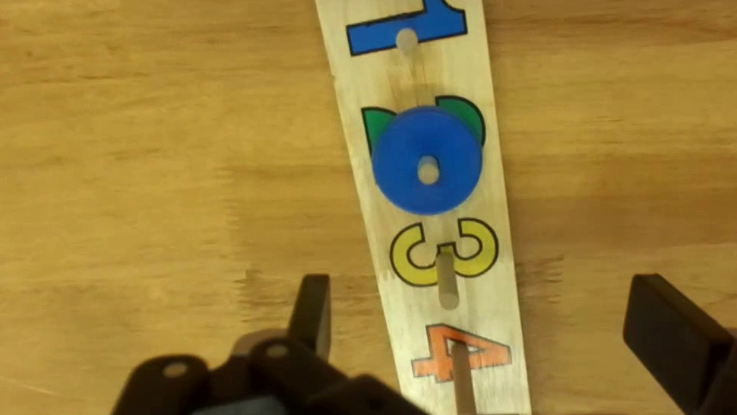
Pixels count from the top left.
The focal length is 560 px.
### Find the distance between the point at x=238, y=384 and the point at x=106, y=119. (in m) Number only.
0.146

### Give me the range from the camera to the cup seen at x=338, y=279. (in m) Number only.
not in this picture

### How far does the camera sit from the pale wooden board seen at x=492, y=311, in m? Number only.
0.226

